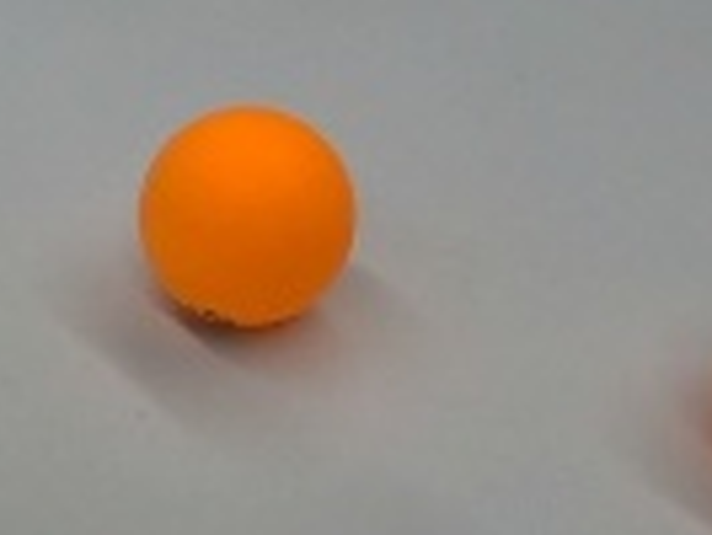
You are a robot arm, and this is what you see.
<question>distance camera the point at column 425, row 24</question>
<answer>33.5cm.</answer>
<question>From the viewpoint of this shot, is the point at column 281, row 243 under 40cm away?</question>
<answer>Yes.</answer>
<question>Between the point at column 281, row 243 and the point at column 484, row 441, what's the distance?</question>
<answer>5.1cm.</answer>
